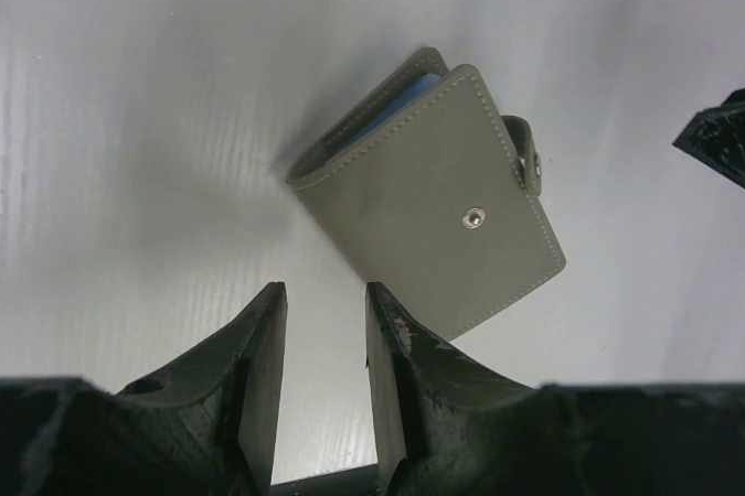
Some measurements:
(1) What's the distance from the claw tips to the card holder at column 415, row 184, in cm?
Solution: 5 centimeters
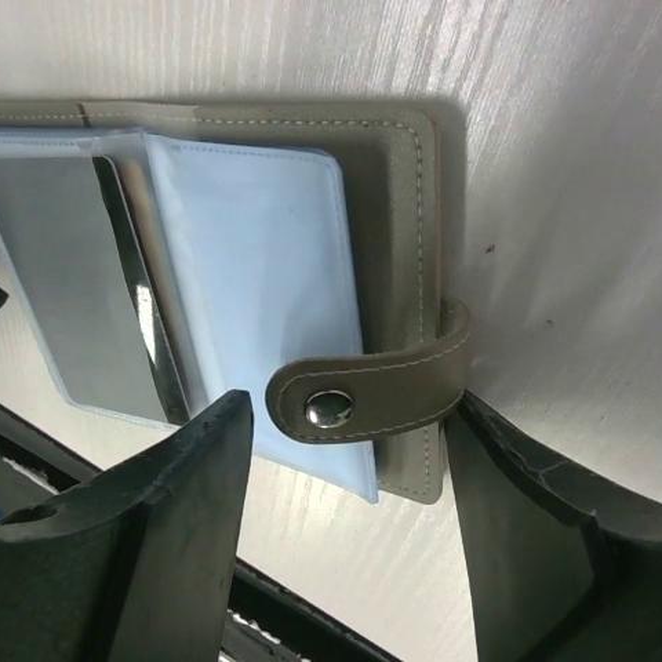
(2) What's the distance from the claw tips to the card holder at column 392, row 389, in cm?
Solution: 3 centimeters
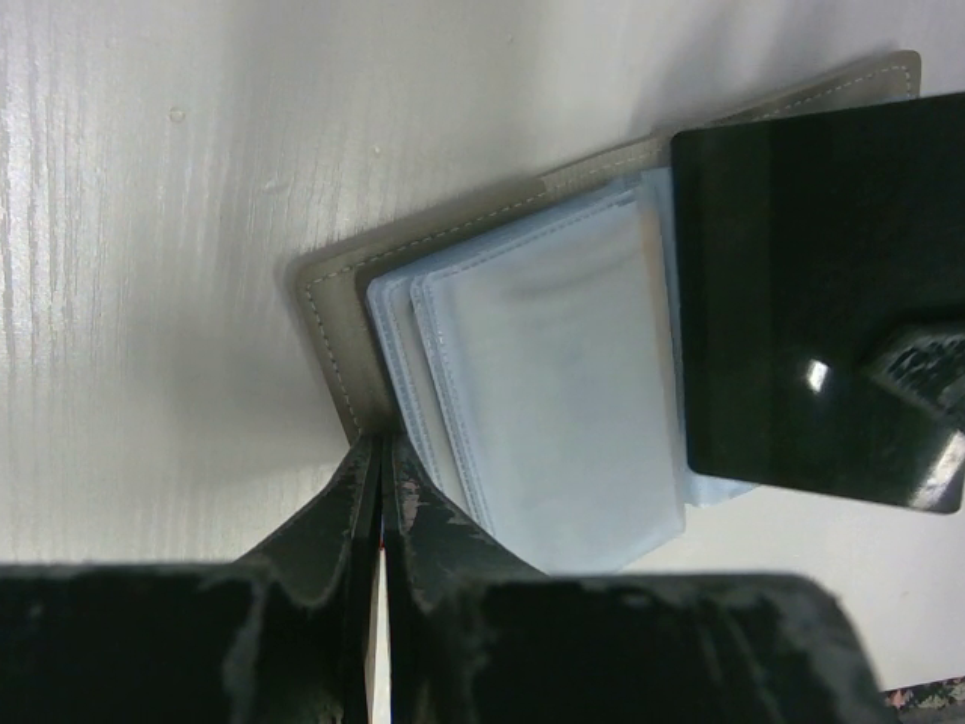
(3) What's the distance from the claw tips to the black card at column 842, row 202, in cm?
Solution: 11 centimeters
